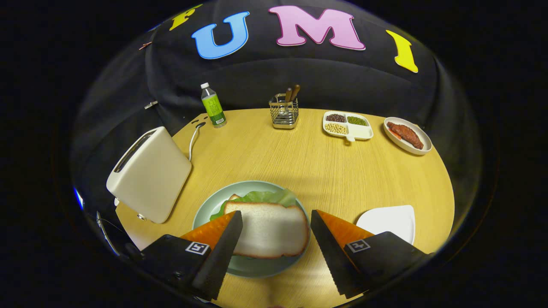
**Locate the green-labelled bottle with one point. It may not be in the frame, in which case answer 'null'.**
(212, 106)

**Point to the pale green plate, then give the depth in cm. It may not be in the frame, in which case answer 'null'.**
(205, 210), 21.6 centimeters

